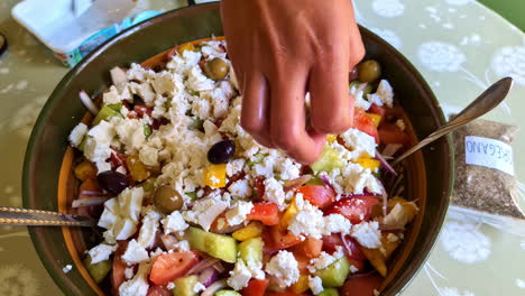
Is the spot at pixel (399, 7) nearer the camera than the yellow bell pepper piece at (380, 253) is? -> nope
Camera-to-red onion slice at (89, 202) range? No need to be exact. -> 52 cm
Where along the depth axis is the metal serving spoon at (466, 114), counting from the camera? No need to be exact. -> 50 cm
